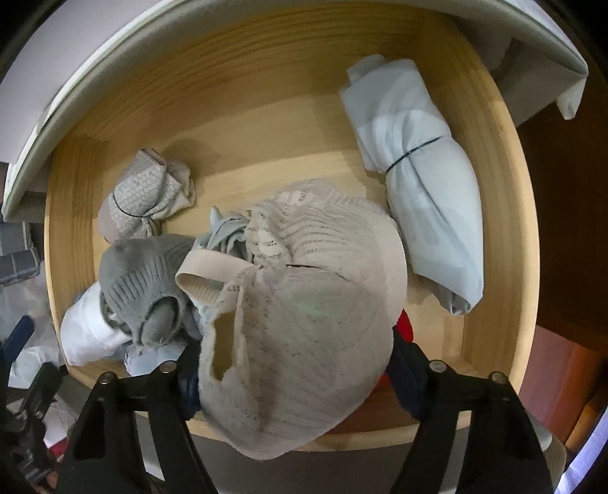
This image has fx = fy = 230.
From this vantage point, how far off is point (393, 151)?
105 millimetres

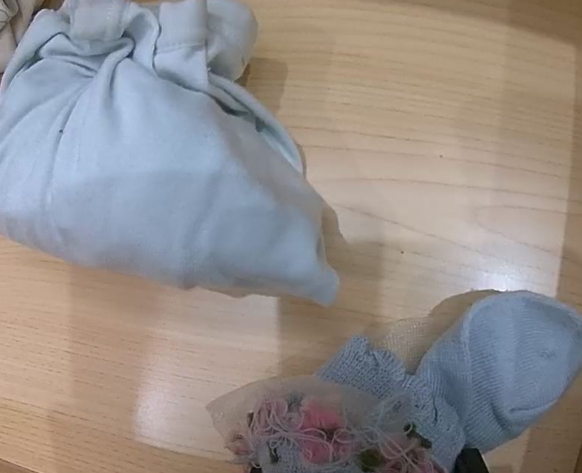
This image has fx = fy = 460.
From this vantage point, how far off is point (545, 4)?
117 millimetres

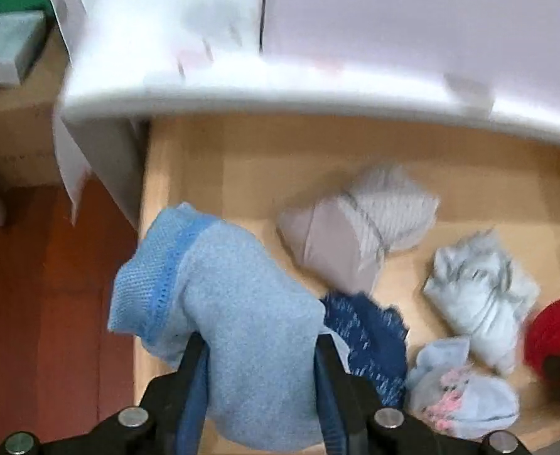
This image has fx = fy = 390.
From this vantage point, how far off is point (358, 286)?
266 millimetres

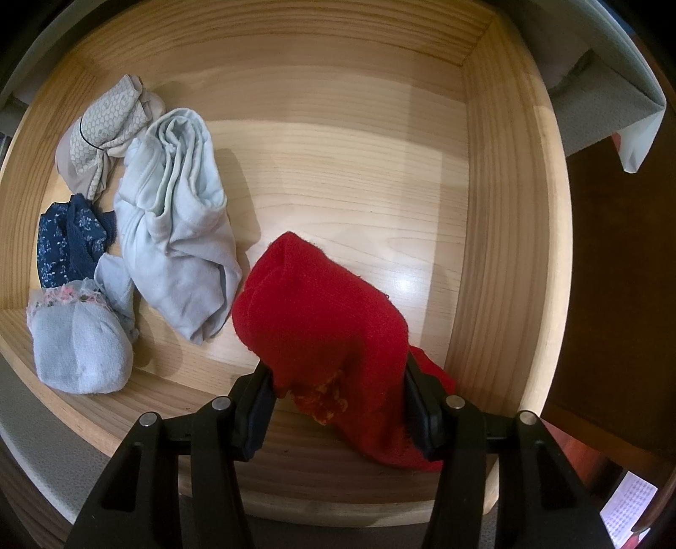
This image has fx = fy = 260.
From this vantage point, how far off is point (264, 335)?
82 millimetres

